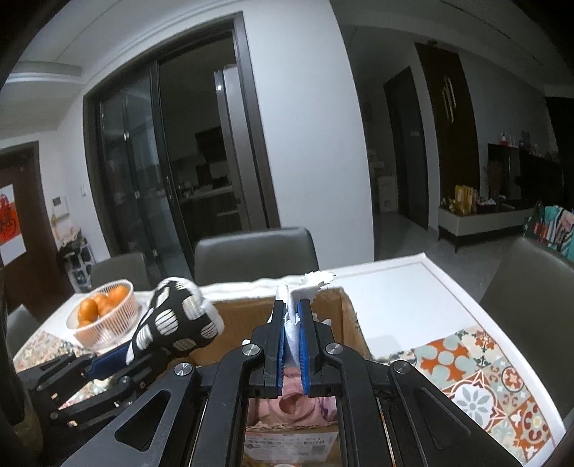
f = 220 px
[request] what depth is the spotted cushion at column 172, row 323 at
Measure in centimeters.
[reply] 14.0
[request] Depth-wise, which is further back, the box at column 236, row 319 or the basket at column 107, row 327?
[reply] basket
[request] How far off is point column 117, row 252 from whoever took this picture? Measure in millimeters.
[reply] 1546
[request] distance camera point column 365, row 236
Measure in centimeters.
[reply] 137.1
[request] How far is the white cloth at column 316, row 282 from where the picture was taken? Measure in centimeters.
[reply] 14.1
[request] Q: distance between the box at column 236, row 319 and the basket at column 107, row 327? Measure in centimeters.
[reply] 40.9
